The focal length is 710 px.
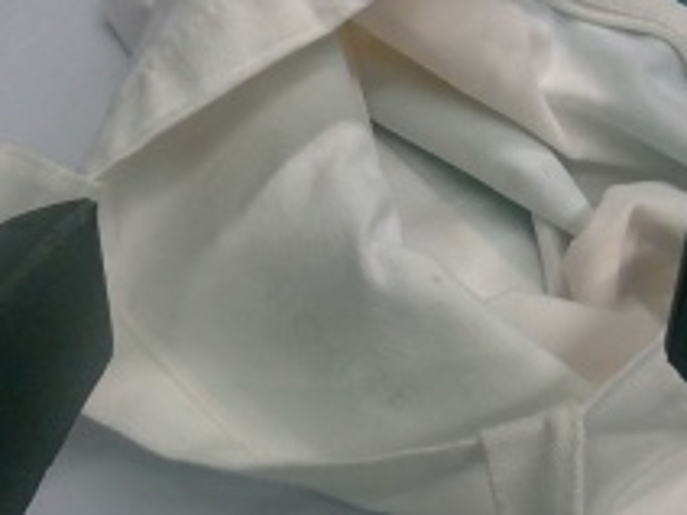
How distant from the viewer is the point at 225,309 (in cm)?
20.6

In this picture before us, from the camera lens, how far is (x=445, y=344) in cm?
19.0

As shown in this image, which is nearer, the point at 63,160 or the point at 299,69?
the point at 299,69

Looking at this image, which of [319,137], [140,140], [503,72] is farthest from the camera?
[503,72]

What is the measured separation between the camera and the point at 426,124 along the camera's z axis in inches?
11.51

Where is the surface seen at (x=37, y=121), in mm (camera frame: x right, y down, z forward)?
(-118, -53, 271)

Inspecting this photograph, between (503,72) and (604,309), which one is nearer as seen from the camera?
(604,309)

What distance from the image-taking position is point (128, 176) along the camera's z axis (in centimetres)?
22.5

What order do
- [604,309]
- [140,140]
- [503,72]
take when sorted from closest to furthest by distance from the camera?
[140,140]
[604,309]
[503,72]

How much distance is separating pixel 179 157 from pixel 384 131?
11.4 cm

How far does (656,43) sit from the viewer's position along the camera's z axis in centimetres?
29.7

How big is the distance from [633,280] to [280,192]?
134 millimetres

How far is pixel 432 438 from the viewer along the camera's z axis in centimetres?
20.0

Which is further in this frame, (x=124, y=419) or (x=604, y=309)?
(x=604, y=309)

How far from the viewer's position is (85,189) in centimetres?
17.5

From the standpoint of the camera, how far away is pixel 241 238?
203 mm

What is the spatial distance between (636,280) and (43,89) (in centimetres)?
24.0

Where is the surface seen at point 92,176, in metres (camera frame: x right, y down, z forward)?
(-0.064, -0.021, 0.180)

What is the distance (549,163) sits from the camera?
0.29 m

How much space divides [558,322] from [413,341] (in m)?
0.06

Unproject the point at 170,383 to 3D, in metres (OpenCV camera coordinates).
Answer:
(-0.052, 0.038, 0.209)

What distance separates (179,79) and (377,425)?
0.11 metres

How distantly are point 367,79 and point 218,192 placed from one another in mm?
106
